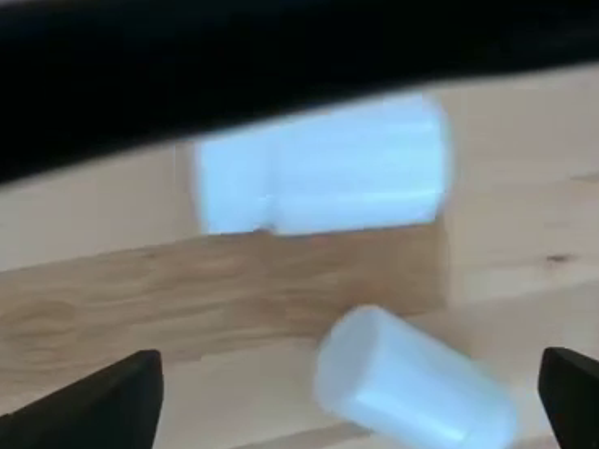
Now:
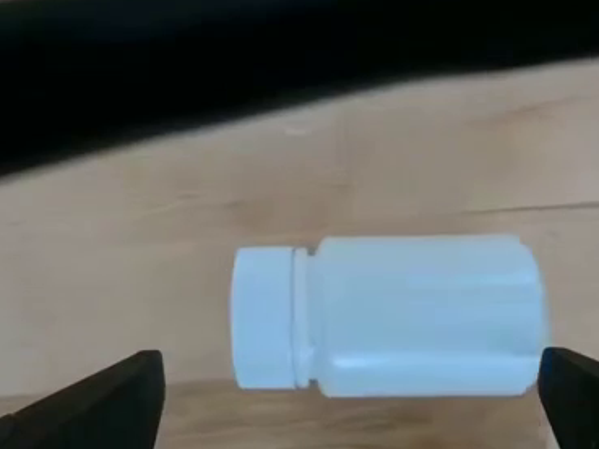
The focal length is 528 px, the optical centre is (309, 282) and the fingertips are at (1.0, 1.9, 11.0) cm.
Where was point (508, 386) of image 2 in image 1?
[416, 213]
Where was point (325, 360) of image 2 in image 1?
[277, 201]
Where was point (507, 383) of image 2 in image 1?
[414, 211]
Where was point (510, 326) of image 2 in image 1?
[417, 167]
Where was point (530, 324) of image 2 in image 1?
[430, 162]
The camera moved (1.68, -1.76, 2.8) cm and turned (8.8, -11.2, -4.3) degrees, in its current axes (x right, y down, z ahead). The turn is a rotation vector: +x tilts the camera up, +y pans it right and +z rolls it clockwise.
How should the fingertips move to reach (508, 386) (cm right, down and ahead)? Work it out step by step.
Match in image 1: (416, 213)
Lens distortion: small
Corrected for the turn = (416, 213) rotated by (-8.8, 11.2, 4.3) degrees = (530, 306)
Parallax in y = 306 - 386 = -80 px
Pixels from centre = 306 - 282 = 24 px
Depth = (focal length * move down - pixels from centre * move ahead) / parallax = (528 * (-1.76) - 24 * 2.8) / (-80) = (-929.28 - 67.2) / (-80) = -996.48 / (-80) = 12.5 cm
Right of the camera = (x - centre x) * depth / focal length = (508 - 309) * 12.5 / 528 = 4.7 cm
Down from the camera = (y - centre y) * depth / focal length = (386 - 282) * 12.5 / 528 = 2.5 cm
Offset = (right, down, depth) - fingertips = (4.7, 2.5, 12.5) - (1.0, 1.9, 11.0) = (3.7, 0.6, 1.5) cm
Between the fingers? maybe
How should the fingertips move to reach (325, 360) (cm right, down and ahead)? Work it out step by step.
Match in image 1: (277, 201)
Lens distortion: small
Corrected for the turn = (277, 201) rotated by (-8.8, 11.2, 4.3) degrees = (384, 284)
Parallax in y = 284 - 360 = -76 px
Pixels from centre = 284 - 282 = 2 px
Depth = (focal length * move down - pixels from centre * move ahead) / parallax = (528 * (-1.76) - 2 * 2.8) / (-76) = (-929.28 - 5.6) / (-76) = -934.88 / (-76) = 12.3 cm
Right of the camera = (x - centre x) * depth / focal length = (325 - 309) * 12.3 / 528 = 0.4 cm
Down from the camera = (y - centre y) * depth / focal length = (360 - 282) * 12.3 / 528 = 1.8 cm
Offset = (right, down, depth) - fingertips = (0.4, 1.8, 12.3) - (1.0, 1.9, 11.0) = (-0.6, -0.1, 1.3) cm
Between the fingers? maybe
